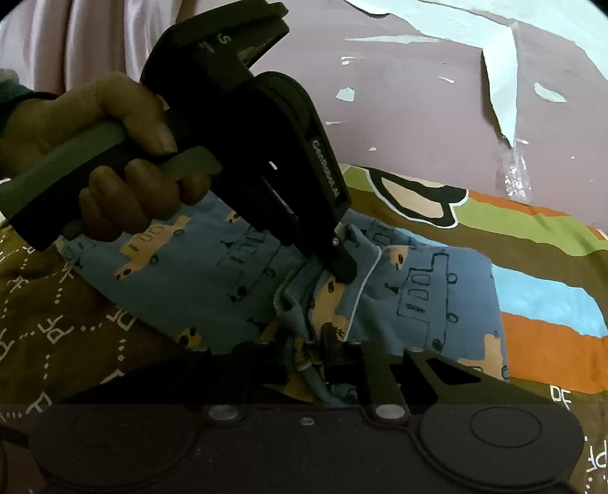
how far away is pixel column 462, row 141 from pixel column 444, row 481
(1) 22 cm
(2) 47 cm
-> 2
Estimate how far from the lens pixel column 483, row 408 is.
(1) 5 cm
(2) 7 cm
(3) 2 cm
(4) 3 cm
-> 1
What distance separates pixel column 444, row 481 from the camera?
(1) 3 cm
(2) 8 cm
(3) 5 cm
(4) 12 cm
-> 1
